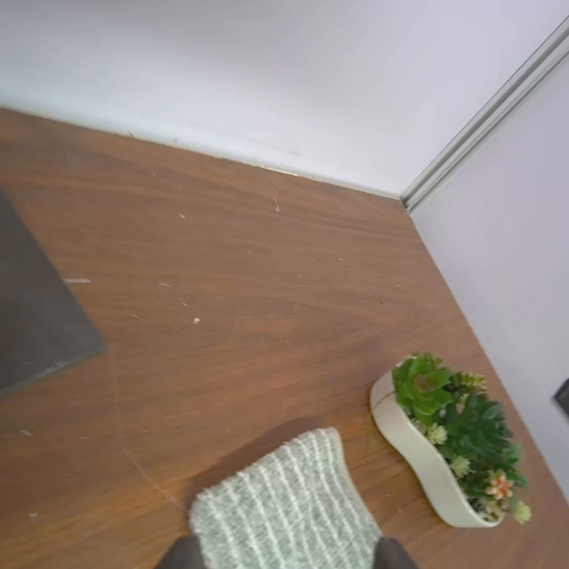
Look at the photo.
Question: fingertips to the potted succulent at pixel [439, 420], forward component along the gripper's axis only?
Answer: 0.190 metres

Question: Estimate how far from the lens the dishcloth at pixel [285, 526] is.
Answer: 0.260 metres

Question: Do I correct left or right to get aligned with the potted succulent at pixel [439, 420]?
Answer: right

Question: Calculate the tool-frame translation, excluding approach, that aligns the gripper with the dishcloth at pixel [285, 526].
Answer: 0.002 metres right, then 0.149 metres down

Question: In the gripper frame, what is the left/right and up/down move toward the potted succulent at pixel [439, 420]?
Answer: 0.142 metres right, then 0.125 metres down

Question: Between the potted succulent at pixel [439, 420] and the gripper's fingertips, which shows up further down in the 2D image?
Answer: the gripper's fingertips

